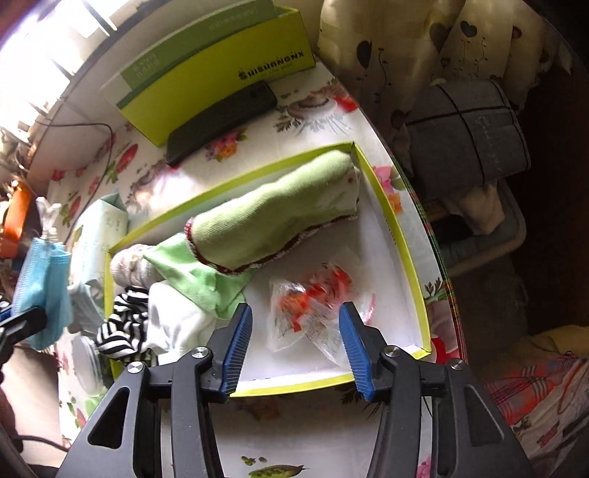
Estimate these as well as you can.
Measure how far the rolled green sock at (272, 220) and the green cloth at (194, 276) are from each other. In cm, please. 8.0 cm
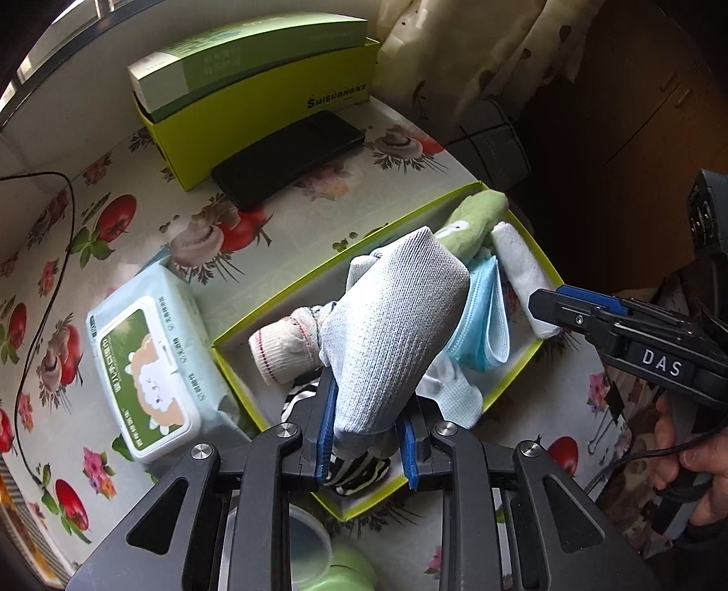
Measure how far the white towel at (519, 268) and pixel (364, 532) are from each other. In cm, please. 24.8 cm
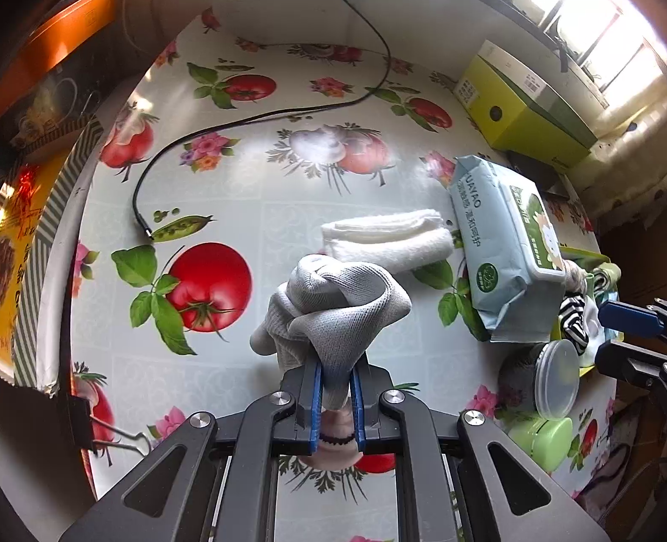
Measure how far the balled grey sock at (335, 301) and pixel (418, 429) are from each other. In cm, please. 5.5 cm
